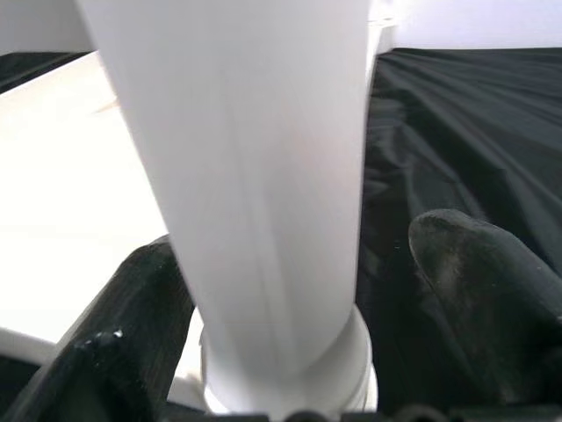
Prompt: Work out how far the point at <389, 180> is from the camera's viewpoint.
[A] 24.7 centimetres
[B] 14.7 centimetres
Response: A

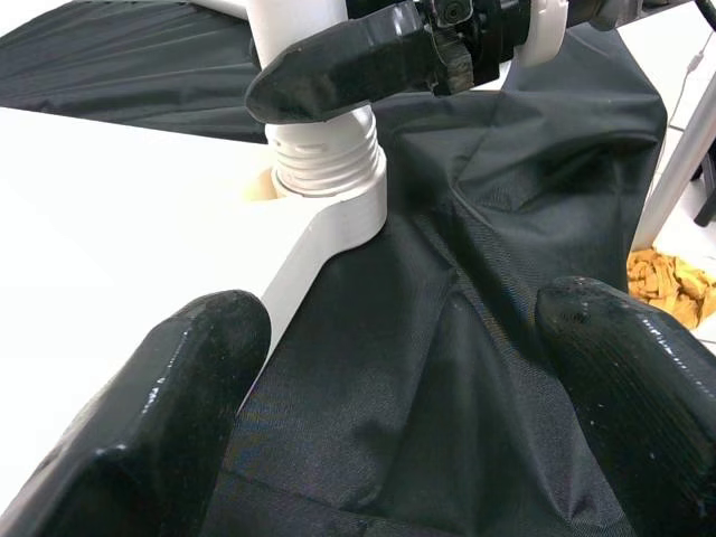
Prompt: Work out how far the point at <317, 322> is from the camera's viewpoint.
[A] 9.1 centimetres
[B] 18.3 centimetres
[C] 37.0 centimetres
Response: B

